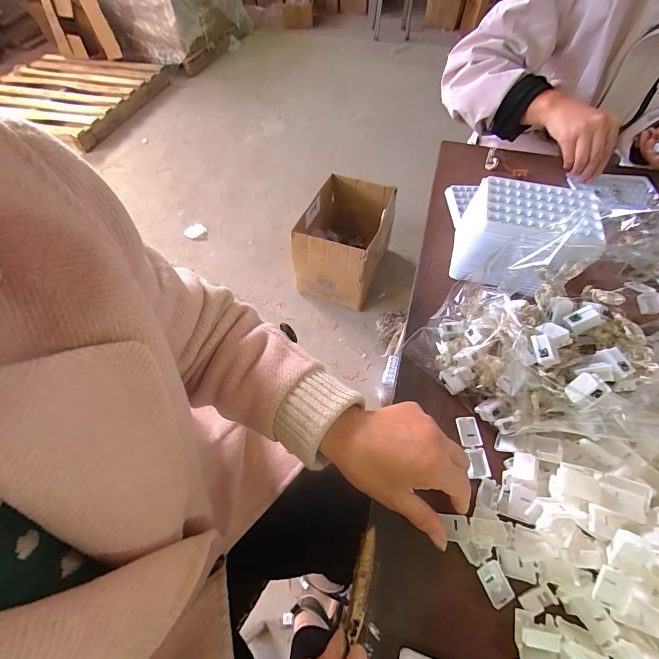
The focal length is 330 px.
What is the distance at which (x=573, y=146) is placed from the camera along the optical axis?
0.49 meters

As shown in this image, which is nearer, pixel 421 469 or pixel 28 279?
pixel 28 279

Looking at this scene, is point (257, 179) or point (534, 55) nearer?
point (534, 55)

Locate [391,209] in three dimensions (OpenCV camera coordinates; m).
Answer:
(0.242, -0.475, 1.257)

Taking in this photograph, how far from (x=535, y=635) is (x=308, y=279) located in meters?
1.09

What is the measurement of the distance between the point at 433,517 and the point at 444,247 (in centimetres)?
34.9

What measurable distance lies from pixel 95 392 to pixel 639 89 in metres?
0.94

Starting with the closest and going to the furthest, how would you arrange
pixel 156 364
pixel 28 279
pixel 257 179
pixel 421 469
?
pixel 28 279, pixel 156 364, pixel 421 469, pixel 257 179

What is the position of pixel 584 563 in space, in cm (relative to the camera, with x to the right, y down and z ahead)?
(18.6, 16.9, 25.1)

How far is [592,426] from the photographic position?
0.926 ft

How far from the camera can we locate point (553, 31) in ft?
1.79

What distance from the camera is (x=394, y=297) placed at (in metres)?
1.30

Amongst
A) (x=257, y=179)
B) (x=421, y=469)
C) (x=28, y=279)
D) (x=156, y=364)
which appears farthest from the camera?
(x=257, y=179)

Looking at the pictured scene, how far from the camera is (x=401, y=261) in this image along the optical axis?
54.58 inches

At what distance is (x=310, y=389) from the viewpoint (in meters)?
0.29

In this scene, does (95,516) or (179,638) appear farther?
(179,638)

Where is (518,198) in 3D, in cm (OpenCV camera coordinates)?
(22.2, -15.5, 37.7)

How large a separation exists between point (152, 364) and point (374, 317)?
1.06 m

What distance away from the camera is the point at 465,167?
600 mm

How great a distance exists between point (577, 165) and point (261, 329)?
22.22 inches

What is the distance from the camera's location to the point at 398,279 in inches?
53.04

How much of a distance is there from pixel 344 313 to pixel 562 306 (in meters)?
0.96

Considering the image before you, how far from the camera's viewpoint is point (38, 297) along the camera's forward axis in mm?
179
